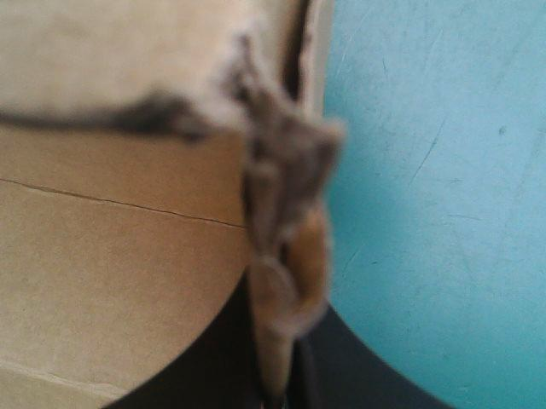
Can you tell me whether the surface at column 203, row 359 or the surface at column 531, row 348 is closer to the camera?
surface at column 203, row 359
Say the depth of the surface at column 343, row 271. [m] Leave out the unit.
0.266
What is the direct line distance between the surface at column 420, row 111 and the surface at column 333, row 66 (m)? Leave out the unit.
0.058
Work out how far the surface at column 522, row 180 is from the camera's viewpoint. [m] Leave out the unit.
0.242
Please give distance of the surface at column 522, row 180 from the surface at column 343, row 271. [m] Leave out the unit.
0.115
How far is the surface at column 531, row 348 to the surface at column 539, row 361 (m)? Leave out the unit.
0.009
